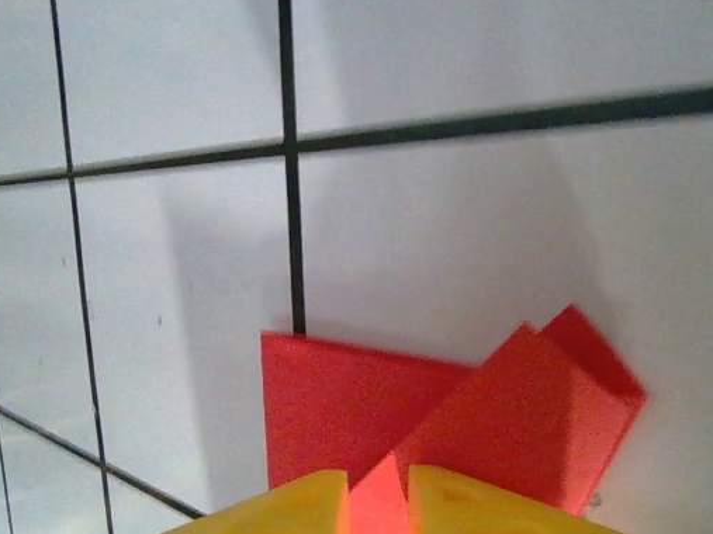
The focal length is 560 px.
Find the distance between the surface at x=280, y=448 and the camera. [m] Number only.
0.127

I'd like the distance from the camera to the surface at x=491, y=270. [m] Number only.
0.093

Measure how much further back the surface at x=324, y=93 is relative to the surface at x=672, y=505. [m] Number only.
0.033

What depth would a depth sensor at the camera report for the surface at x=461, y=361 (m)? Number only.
0.098

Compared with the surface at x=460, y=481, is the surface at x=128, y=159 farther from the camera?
yes

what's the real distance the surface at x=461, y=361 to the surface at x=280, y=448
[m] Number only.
0.053

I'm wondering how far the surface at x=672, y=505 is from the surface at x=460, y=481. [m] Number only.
0.031

